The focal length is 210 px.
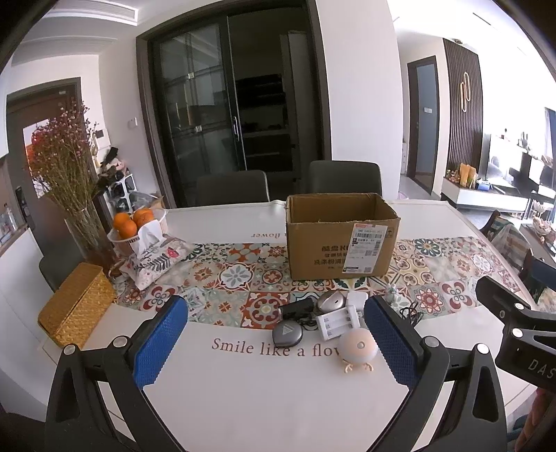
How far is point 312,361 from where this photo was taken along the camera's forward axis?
0.322m

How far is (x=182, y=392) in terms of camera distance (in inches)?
10.90

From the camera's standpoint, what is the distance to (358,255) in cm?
43.4

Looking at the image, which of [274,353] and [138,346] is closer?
[138,346]

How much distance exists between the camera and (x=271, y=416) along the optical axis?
244 mm

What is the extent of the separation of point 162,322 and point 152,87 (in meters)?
2.187

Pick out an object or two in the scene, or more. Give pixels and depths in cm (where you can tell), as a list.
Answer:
- floral tissue pouch (156, 255): 53.6 cm
- open cardboard box (341, 239): 41.7 cm
- woven yellow box (74, 306)
- round peach night light (358, 349): 29.4 cm
- silver oval case (330, 300): 39.7 cm
- white battery charger (338, 323): 35.9 cm

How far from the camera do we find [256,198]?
0.941 metres

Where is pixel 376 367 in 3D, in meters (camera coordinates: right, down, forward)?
(0.174, 0.225, 0.288)

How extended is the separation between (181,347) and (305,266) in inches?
12.52

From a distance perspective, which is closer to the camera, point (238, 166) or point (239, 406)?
point (239, 406)

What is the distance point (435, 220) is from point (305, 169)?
1.359m

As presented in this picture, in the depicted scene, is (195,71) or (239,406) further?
(195,71)

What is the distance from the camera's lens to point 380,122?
1.332 meters

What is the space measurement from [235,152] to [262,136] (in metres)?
1.435

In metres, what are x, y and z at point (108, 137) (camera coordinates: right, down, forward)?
(-1.759, -1.044, 1.546)

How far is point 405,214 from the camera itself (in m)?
0.710

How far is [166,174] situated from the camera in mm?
1833
